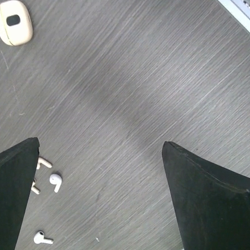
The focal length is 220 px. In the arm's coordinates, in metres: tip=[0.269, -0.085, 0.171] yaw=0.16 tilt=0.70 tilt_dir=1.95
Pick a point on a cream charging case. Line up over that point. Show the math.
Cream charging case: at (13, 21)
Going straight down, the gripper lands at: (122, 110)
Error right in the image ≈ -0.137 m
Error up in the image ≈ 0.113 m
Image right, in the arm's axes = (cos(yaw), sin(yaw)) = (cos(0.16), sin(0.16)) = (0.987, 0.159)
Image up, in the arm's axes = (-sin(yaw), cos(yaw)) = (-0.159, 0.987)
Move = error right × image right + error up × image up = -0.137 × (0.987, 0.159) + 0.113 × (-0.159, 0.987) = (-0.153, 0.090) m
Target = tip + move = (0.269, -0.085) + (-0.153, 0.090) = (0.116, 0.005) m
Length of the move = √((-0.153)² + 0.090²) = 0.178 m
Lined up before the move (within 0.02 m)? 0.178 ≥ 0.02, so no
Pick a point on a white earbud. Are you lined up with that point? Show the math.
White earbud: at (54, 180)
Going straight down, the gripper lands at: (122, 110)
Error right in the image ≈ -0.100 m
Error up in the image ≈ -0.110 m
Image right, in the arm's axes = (cos(yaw), sin(yaw)) = (cos(0.16), sin(0.16)) = (0.987, 0.159)
Image up, in the arm's axes = (-sin(yaw), cos(yaw)) = (-0.159, 0.987)
Move = error right × image right + error up × image up = -0.100 × (0.987, 0.159) + (-0.110) × (-0.159, 0.987) = (-0.081, -0.124) m
Target = tip + move = (0.269, -0.085) + (-0.081, -0.124) = (0.188, -0.209) m
Length of the move = √((-0.081)² + (-0.124)²) = 0.148 m
Lined up (within 0.02 m)? 0.148 ≥ 0.02, so no
